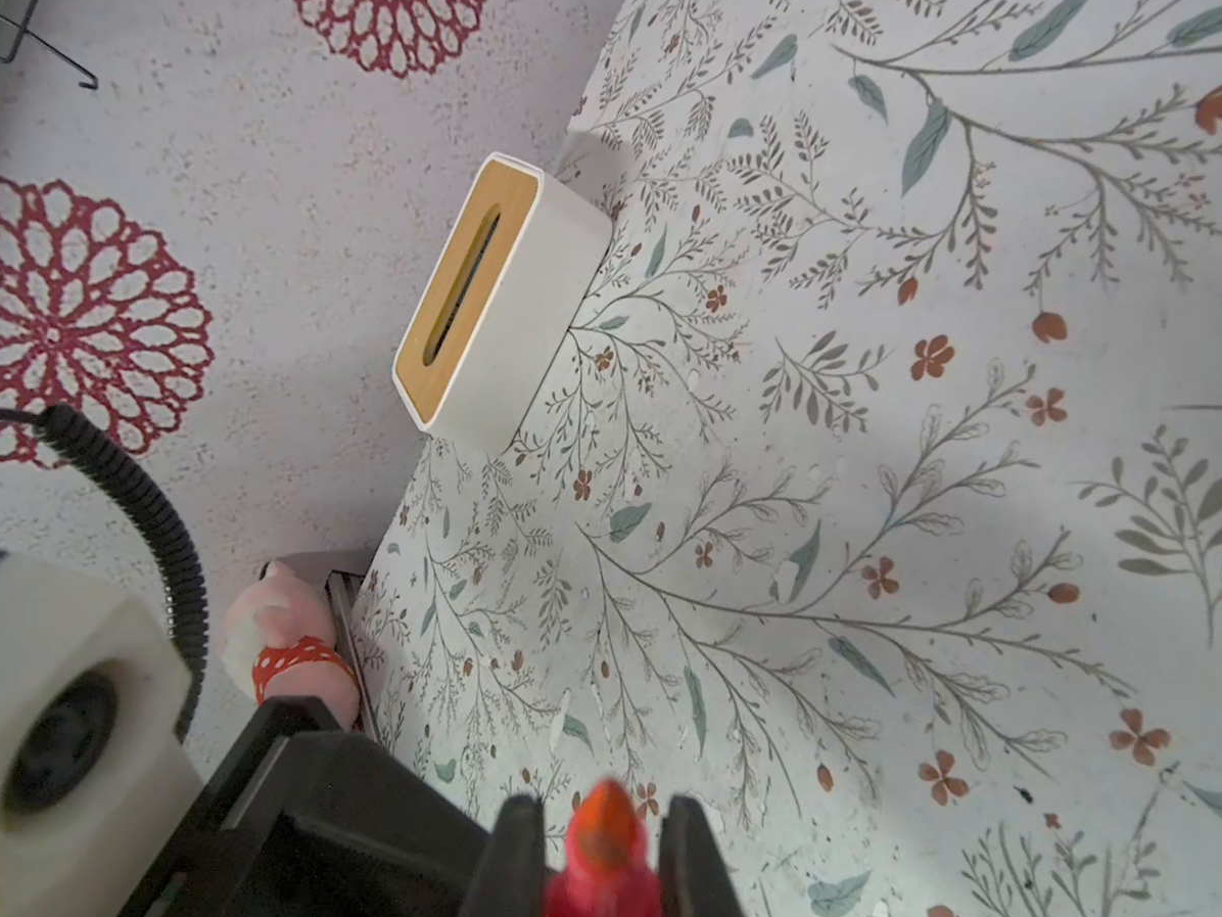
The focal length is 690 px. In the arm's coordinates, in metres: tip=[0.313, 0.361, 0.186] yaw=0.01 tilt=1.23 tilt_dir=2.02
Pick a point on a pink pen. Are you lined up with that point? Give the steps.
Pink pen: at (601, 908)
Where the gripper would land, going straight down: (596, 837)
Gap right in the picture ≈ 0.017 m
Gap up in the picture ≈ -0.007 m
Picture right, in the arm's axes = (cos(yaw), sin(yaw)) = (cos(0.01), sin(0.01)) = (1.000, 0.010)
Picture up, in the arm's axes = (-sin(yaw), cos(yaw)) = (-0.010, 1.000)
Move = gap right × picture right + gap up × picture up = 0.017 × (1.000, 0.010) + (-0.007) × (-0.010, 1.000) = (0.017, -0.007) m
New position = tip + move = (0.313, 0.361) + (0.017, -0.007) = (0.330, 0.354) m
Distance to move = √(0.017² + (-0.007)²) = 0.018 m
Lined up (within 0.02 m)? 0.018 < 0.02, so yes
